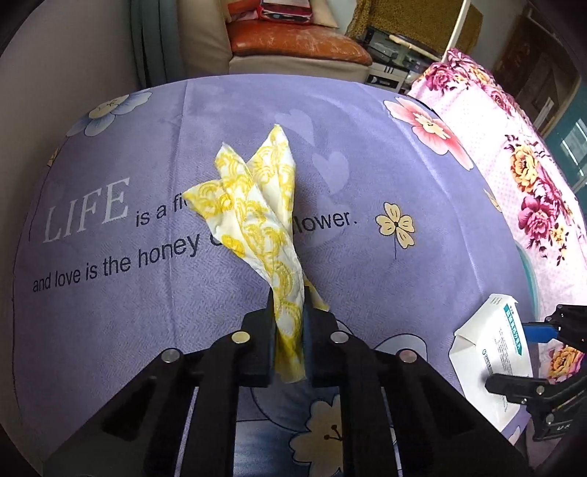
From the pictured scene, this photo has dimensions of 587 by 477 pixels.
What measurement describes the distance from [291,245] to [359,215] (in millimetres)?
78

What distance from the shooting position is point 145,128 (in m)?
0.17

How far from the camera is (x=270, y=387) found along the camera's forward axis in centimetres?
10.3

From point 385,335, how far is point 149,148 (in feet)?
0.79

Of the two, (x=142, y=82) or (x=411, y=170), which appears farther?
(x=142, y=82)

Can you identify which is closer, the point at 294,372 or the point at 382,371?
the point at 382,371

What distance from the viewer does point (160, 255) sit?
0.415 feet

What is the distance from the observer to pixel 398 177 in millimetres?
191

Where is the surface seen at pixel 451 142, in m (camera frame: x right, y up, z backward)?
(0.240, 0.141, -0.243)

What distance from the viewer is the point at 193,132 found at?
17.8cm

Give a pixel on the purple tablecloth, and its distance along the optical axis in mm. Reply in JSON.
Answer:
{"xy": [110, 311], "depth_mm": 106}

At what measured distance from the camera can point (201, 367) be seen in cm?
6.6

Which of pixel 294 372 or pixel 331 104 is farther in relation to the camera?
pixel 331 104

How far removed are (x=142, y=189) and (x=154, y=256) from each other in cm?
5.9

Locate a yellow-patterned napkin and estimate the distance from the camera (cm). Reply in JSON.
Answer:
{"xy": [256, 205], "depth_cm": 11.6}

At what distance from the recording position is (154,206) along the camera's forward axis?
141 millimetres

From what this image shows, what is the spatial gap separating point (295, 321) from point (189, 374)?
0.171 ft

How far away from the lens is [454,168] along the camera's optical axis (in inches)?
8.41

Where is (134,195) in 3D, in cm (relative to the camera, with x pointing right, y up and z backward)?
(-11.8, 3.3, -14.3)
